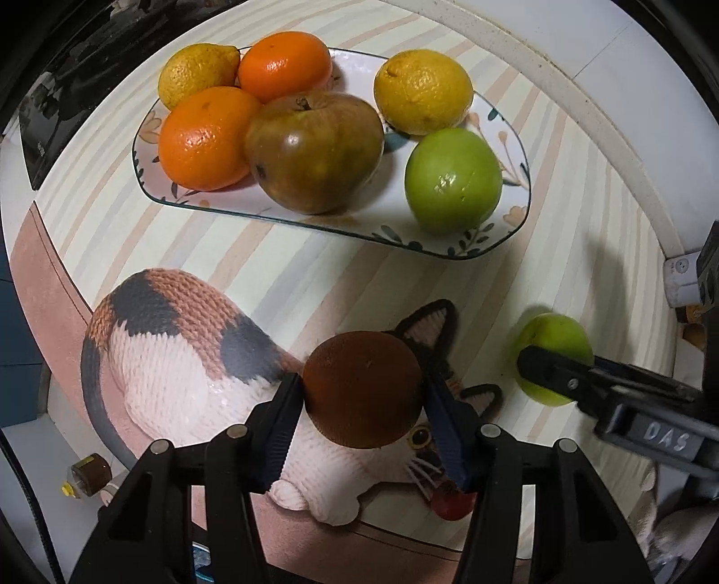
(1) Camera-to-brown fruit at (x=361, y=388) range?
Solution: Roughly 9.8 centimeters
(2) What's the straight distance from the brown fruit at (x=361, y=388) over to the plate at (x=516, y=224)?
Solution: Roughly 13.1 centimeters
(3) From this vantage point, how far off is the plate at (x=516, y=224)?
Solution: Roughly 14.3 centimeters
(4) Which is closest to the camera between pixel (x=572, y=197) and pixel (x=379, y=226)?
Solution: Pixel (x=379, y=226)
